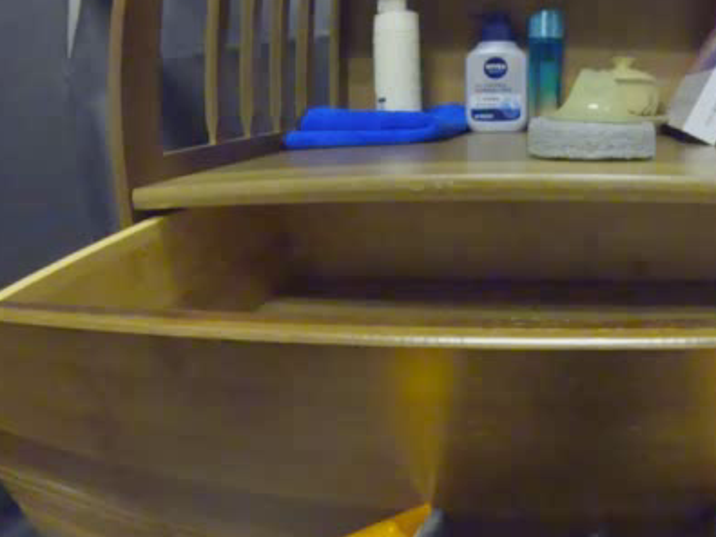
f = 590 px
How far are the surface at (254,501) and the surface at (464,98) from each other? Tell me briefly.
Best guess: 21.3 in.
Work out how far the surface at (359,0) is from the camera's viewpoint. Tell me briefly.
Looks like 23.7 in.
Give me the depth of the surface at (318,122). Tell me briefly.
Approximately 20.3 in.
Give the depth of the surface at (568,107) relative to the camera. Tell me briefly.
Close to 12.0 in.
